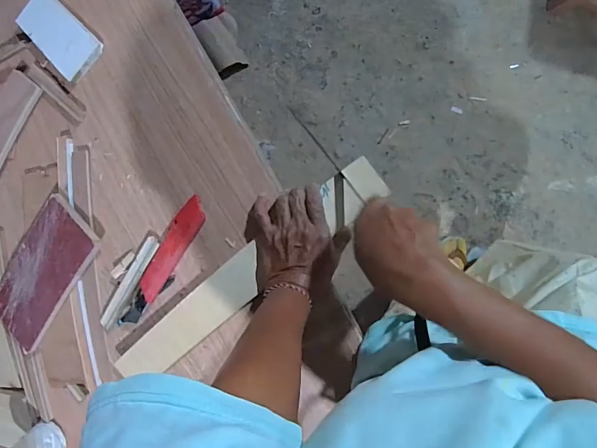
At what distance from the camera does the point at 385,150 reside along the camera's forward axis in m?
1.22

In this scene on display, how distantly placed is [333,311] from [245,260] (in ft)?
0.38

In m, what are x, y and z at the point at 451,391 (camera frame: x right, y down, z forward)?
(0.086, 0.092, 0.220)

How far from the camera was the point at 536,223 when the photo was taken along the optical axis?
1174 mm

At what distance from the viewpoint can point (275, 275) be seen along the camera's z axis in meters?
0.46

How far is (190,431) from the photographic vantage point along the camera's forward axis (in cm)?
20.7

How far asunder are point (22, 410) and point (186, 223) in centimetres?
43.1

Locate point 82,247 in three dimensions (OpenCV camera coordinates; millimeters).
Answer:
(-266, 17, 491)

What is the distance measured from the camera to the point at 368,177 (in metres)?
0.46

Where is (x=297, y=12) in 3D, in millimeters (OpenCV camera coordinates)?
(-16, -647, 1211)

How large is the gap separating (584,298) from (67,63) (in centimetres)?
76.6

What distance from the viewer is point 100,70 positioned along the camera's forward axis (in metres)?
0.51

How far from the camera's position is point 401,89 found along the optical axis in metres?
1.20

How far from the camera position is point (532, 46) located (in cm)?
113.4

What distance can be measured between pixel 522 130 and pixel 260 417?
47.74 inches

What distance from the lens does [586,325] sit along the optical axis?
1.251ft

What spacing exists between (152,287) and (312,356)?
0.21m
